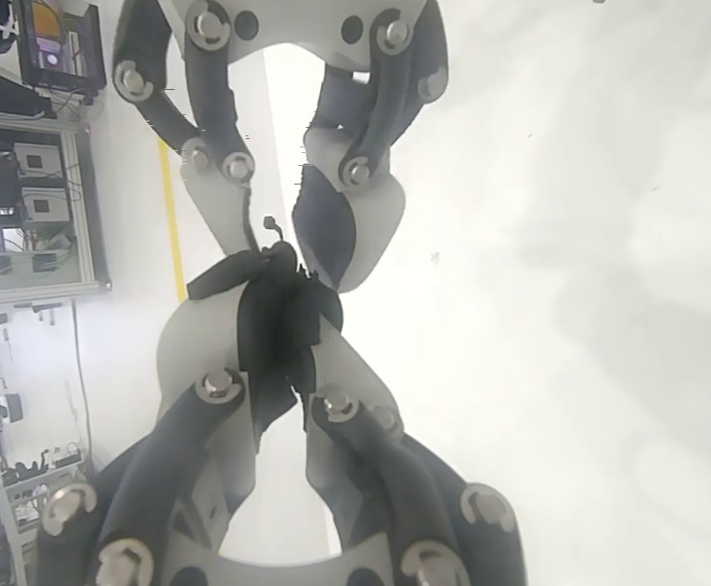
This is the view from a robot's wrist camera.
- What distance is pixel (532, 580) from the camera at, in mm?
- 345 mm.
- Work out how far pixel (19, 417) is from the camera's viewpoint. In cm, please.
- 371.9 cm.
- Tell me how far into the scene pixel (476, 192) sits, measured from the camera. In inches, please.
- 13.3 in.
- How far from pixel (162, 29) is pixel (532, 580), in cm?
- 41.7 cm.
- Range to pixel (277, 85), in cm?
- 46.7 cm.
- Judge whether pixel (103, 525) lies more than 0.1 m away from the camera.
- Nope.
